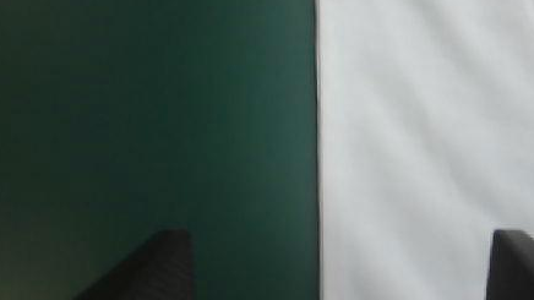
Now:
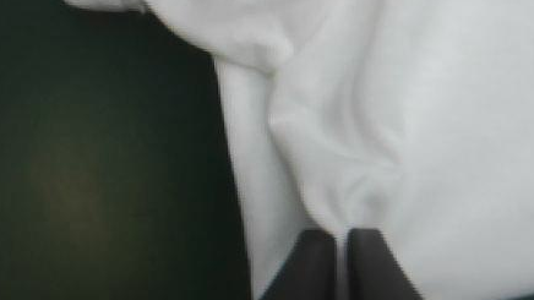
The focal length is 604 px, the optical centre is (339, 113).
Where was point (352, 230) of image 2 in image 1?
on the gripper
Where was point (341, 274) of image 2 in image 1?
on the gripper
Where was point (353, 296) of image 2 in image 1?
on the gripper
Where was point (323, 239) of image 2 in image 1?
on the gripper
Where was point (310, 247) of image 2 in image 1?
on the gripper
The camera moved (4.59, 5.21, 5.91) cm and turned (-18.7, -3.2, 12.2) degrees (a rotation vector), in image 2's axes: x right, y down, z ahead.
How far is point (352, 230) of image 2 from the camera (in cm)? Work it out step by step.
In image 1: it moves with the camera, so can't triangulate
Depth by eye ≈ 11.4 cm
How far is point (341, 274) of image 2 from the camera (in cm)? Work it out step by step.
In image 1: it moves with the camera, so can't triangulate
Depth by eye ≈ 11.2 cm
